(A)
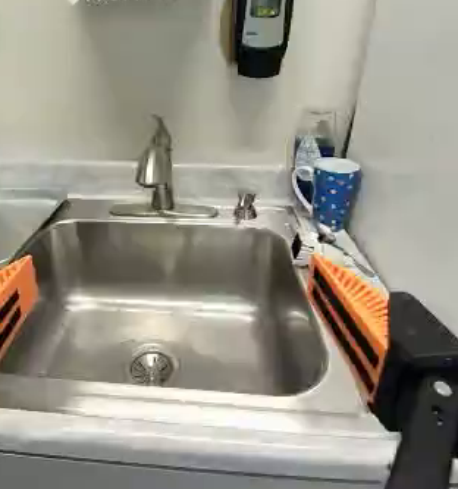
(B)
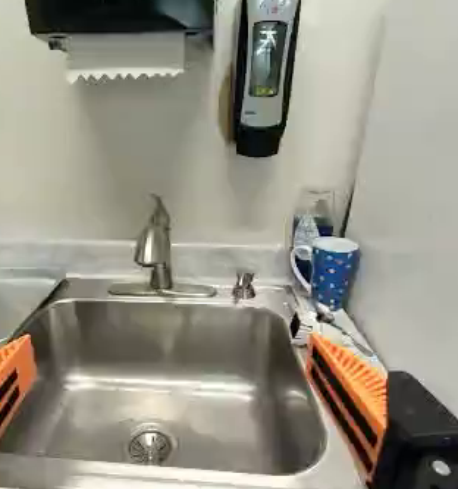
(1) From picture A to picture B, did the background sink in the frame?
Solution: Yes
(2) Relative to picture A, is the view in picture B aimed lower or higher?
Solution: Higher
